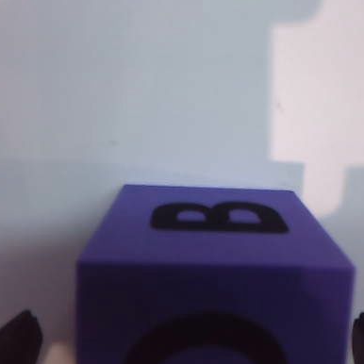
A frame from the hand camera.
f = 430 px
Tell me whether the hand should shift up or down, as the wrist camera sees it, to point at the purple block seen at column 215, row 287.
up
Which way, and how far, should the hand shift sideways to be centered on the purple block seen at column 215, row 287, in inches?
right 0.2
